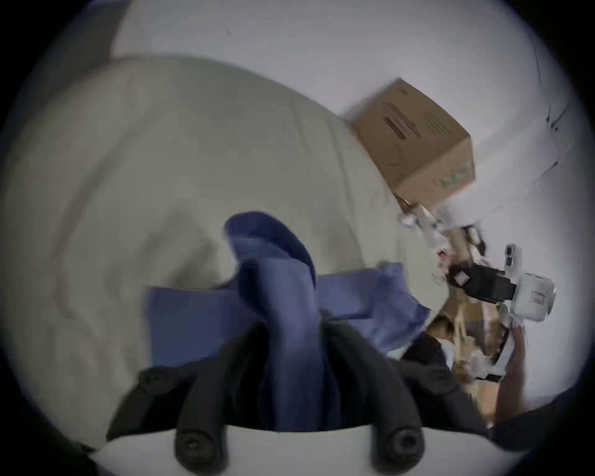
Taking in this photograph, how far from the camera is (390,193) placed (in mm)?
786

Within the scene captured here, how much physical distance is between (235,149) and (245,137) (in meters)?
0.054

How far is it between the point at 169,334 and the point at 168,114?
341mm

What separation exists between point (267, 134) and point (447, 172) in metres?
0.884

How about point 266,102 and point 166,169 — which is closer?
point 166,169

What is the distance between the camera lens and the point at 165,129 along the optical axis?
194 millimetres

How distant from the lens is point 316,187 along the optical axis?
1.212ft

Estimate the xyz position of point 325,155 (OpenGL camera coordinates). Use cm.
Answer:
(8.4, 25.3, -49.0)

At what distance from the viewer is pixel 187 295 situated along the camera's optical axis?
5.55 inches

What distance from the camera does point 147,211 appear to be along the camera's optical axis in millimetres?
146

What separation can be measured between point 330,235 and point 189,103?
15.85 inches

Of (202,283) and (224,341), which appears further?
(202,283)

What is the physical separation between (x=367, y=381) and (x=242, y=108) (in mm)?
502

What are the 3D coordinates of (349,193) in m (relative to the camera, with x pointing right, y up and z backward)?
(0.144, 0.126, -0.467)

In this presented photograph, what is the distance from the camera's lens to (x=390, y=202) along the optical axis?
2.386 feet

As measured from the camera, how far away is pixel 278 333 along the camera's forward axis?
0.265 ft

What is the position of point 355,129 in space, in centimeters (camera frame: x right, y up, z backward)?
(36.1, 68.3, -92.9)

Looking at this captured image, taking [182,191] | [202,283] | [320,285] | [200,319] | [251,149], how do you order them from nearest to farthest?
[200,319] → [202,283] → [182,191] → [320,285] → [251,149]

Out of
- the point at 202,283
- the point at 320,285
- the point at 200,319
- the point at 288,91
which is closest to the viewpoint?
the point at 200,319

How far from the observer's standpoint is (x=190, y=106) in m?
0.244

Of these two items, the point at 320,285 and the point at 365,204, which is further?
the point at 365,204

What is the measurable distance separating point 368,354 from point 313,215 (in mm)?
276

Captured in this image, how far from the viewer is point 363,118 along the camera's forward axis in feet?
2.899
